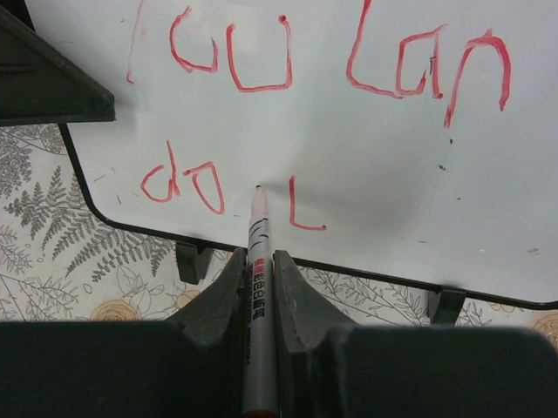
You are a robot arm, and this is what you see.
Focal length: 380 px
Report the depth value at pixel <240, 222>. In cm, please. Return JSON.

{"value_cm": 22.5}

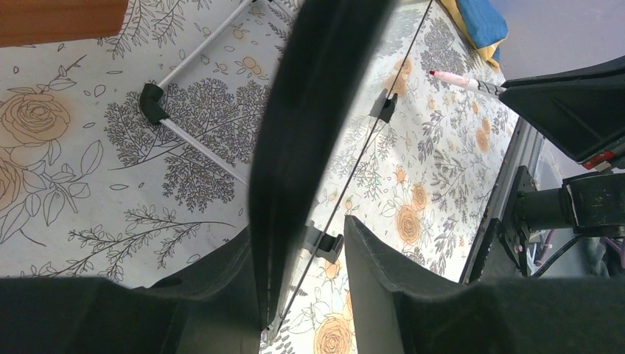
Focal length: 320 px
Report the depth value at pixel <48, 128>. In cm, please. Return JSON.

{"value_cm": 16.1}

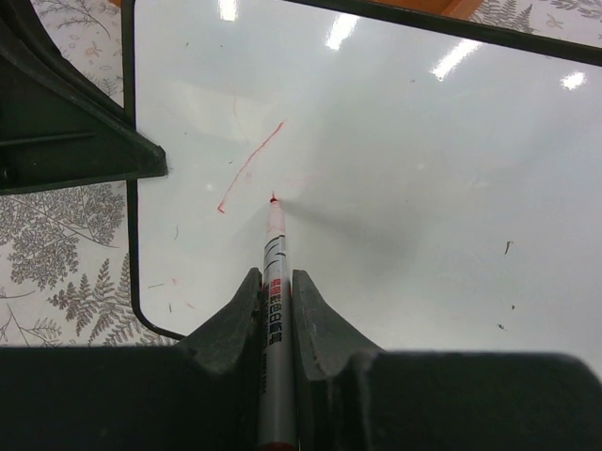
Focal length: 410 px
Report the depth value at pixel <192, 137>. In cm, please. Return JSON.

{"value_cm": 19.7}

